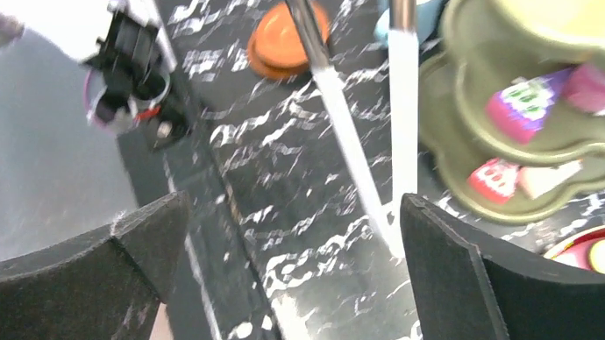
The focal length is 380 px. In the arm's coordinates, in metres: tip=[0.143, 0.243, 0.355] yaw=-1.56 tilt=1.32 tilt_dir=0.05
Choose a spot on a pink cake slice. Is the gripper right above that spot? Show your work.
Pink cake slice: pixel (519, 107)
Where the gripper would land: (346, 290)
Error right in the picture ≈ 0.166 m
Error up in the picture ≈ 0.126 m
Picture right, in the arm's axes = (cos(yaw), sin(yaw)) = (cos(-1.56), sin(-1.56)) = (0.011, -1.000)
Picture up, in the arm's axes = (-sin(yaw), cos(yaw)) = (1.000, 0.011)
Move = error right × picture right + error up × picture up = 0.166 × (0.011, -1.000) + 0.126 × (1.000, 0.011) = (0.128, -0.165) m
Goal = tip + move = (0.143, 0.243) + (0.128, -0.165) = (0.271, 0.078) m
Length of the move = √(0.128² + (-0.165)²) = 0.209 m
Lined up (within 0.02 m)? 0.209 ≥ 0.02, so no
